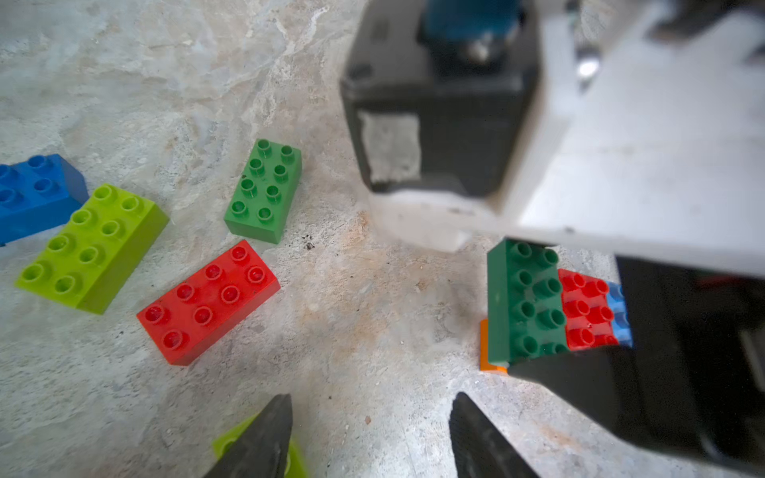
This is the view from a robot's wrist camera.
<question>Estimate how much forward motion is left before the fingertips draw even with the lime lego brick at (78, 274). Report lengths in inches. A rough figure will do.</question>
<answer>2</answer>
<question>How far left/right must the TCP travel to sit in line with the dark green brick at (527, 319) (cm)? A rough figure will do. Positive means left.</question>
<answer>-7</answer>
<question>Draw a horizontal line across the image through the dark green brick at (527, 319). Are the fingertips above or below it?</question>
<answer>below</answer>
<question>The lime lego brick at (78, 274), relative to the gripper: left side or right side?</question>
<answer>left</answer>
